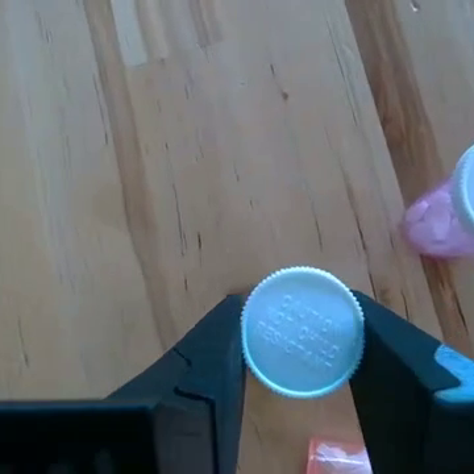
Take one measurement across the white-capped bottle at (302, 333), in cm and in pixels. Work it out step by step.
True span ≈ 2.7 cm
Edge pixels: (302, 266), (302, 396)
Span in pixels = 396 − 266 = 130 px
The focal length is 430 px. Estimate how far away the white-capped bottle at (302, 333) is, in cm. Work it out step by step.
Depth = focal length × true span / span in pixels = 430 × 2.7 / 130 = 8.9 cm
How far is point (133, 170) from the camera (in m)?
0.16
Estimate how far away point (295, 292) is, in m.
0.09
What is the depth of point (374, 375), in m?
0.08
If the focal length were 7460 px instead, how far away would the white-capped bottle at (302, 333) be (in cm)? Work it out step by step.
Depth = focal length × true span / span in pixels = 7460 × 2.7 / 130 = 154.9 cm
